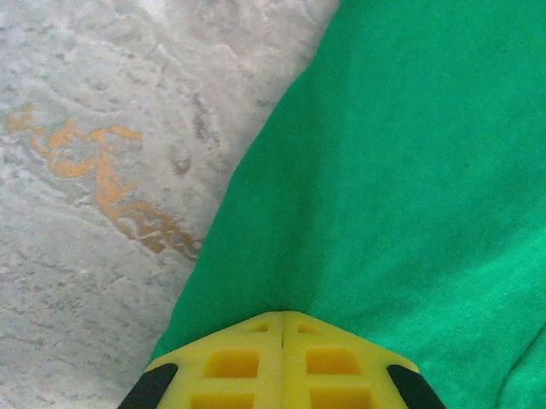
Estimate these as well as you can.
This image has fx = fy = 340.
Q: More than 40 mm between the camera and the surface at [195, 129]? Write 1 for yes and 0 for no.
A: 1
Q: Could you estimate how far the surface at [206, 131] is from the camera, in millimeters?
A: ~77 mm
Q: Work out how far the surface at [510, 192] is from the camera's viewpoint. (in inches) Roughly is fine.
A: ~4 in
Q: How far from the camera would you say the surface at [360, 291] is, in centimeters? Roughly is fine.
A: ~9 cm
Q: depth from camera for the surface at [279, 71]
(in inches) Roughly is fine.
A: ~3 in
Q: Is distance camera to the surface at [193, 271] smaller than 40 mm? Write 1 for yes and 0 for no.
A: 0
